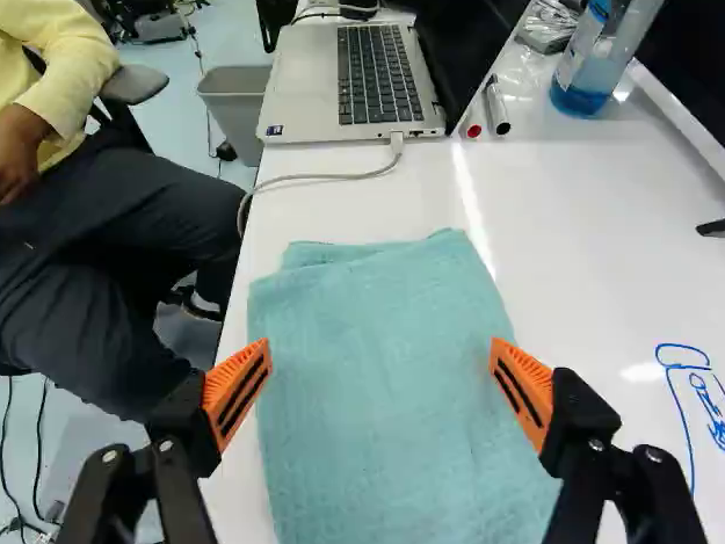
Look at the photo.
Out of the open laptop near [305, 94] and the green towel near [382, 377], the one further from the camera is the open laptop.
The z-distance from the camera to the white table near [574, 239] is 254 millimeters.
The depth of the blue drawing near [683, 364] is 190 millimeters.
A string stretched from the blue drawing near [683, 364] to the white table near [574, 239] would measure 128 millimeters.
